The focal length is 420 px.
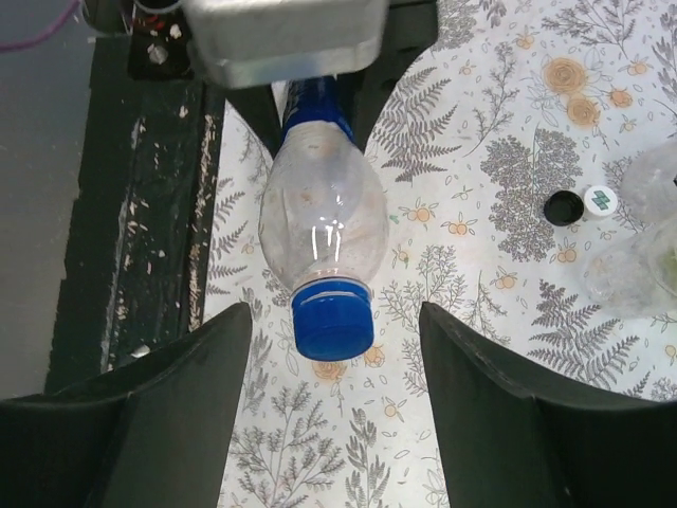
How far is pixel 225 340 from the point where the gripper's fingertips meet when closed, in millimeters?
45

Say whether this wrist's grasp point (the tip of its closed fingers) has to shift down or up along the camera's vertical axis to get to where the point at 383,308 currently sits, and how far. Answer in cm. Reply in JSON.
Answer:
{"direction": "down", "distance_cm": 2.4}

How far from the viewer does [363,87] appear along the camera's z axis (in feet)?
0.583

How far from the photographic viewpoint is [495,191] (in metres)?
0.379

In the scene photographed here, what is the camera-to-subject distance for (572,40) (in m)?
0.407

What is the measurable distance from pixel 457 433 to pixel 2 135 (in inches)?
21.00

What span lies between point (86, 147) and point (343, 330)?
405 mm

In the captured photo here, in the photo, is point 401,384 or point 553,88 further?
point 553,88

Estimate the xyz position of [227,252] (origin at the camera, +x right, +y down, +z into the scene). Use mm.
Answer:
(-103, -6, 385)

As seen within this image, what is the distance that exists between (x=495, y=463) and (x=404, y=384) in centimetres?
27.9

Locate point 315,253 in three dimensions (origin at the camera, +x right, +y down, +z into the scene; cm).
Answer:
(-0.9, -0.2, 15.8)

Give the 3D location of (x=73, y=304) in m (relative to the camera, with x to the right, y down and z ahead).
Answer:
(-0.248, 0.043, 0.385)

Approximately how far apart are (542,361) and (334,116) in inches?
10.80

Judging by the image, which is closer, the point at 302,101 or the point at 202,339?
the point at 202,339

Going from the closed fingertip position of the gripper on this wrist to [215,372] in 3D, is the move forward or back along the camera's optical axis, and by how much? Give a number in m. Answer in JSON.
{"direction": "back", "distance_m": 0.042}

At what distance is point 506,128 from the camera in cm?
39.1

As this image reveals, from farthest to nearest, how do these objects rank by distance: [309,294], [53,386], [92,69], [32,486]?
[92,69], [53,386], [309,294], [32,486]

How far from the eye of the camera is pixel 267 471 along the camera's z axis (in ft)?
1.119

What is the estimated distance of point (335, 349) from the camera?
0.497 feet

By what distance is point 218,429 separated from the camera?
11.0cm

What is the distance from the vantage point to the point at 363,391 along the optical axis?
1.146 feet

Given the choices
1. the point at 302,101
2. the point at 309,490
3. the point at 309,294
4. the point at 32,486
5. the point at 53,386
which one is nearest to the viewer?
the point at 32,486

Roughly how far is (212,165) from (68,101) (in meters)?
0.177

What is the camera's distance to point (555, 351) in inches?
13.58

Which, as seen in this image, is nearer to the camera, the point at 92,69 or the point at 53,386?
the point at 53,386

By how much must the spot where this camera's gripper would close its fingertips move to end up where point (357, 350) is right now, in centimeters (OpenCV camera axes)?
(0.8, 1.5, 0.5)

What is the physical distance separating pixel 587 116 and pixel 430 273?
21.4cm
